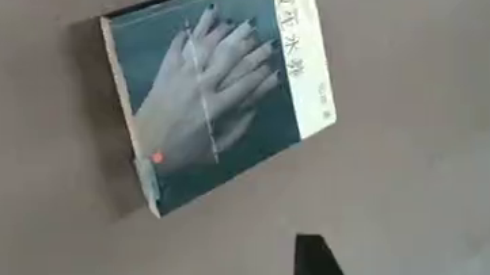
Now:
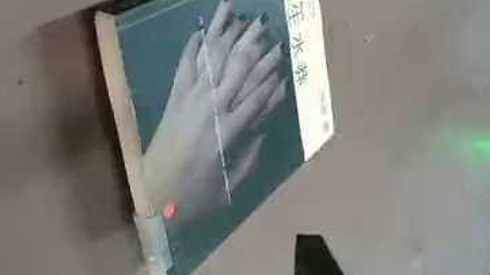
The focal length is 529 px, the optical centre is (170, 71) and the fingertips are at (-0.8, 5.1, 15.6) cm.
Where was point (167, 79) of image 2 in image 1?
[154, 64]
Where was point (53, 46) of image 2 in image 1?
[78, 40]
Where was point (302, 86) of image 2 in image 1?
[296, 77]
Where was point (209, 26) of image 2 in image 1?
[195, 27]
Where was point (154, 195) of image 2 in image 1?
[143, 145]
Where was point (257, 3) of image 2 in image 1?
[244, 10]
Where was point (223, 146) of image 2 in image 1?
[210, 117]
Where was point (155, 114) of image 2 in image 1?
[143, 88]
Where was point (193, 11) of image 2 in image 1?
[180, 16]
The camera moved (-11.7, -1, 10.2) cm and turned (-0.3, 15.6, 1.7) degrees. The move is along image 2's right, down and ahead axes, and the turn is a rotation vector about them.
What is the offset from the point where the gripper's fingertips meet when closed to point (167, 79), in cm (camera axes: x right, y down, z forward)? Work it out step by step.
Same point in image 1: (154, 64)
Lens distortion: small
Corrected for the turn = (154, 64) rotated by (0.3, -15.6, -1.7) degrees = (5, 64)
Parallax in x = 5 - 167 = -162 px
Pixels from centre = 5 - 170 = -165 px
Depth = (focal length × move right - pixels from centre × move ahead) / parallax = (529 × (-11.7) - (-165) × 10.2) / (-162) = (-6189.3 - (-1683)) / (-162) = -4506.3 / (-162) = 27.8 cm
Right of the camera = (x - centre x) × depth / focal length = (167 - 170) × 27.8 / 529 = -0.2 cm
Down from the camera = (y - centre y) × depth / focal length = (79 - 71) × 27.8 / 529 = 0.4 cm
Offset = (right, down, depth) - fingertips = (-0.2, 0.4, 27.8) - (-0.8, 5.1, 15.6) = (0.6, -4.7, 12.2) cm
Between the fingers? no
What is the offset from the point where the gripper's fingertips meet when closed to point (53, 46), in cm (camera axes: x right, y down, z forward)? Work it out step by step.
Same point in image 1: (78, 40)
Lens distortion: small
Corrected for the turn = (78, 40) rotated by (0.3, -15.6, -1.7) degrees = (-83, 40)
Parallax in x = -83 - 53 = -136 px
Pixels from centre = -83 - 170 = -253 px
Depth = (focal length × move right - pixels from centre × move ahead) / parallax = (529 × (-11.7) - (-253) × 10.2) / (-136) = (-6189.3 - (-2580.6)) / (-136) = -3608.7 / (-136) = 26.5 cm
Right of the camera = (x - centre x) × depth / focal length = (53 - 170) × 26.5 / 529 = -5.9 cm
Down from the camera = (y - centre y) × depth / focal length = (46 - 71) × 26.5 / 529 = -1.3 cm
Offset = (right, down, depth) - fingertips = (-5.9, -1.3, 26.5) - (-0.8, 5.1, 15.6) = (-5.1, -6.4, 10.9) cm
Between the fingers? no
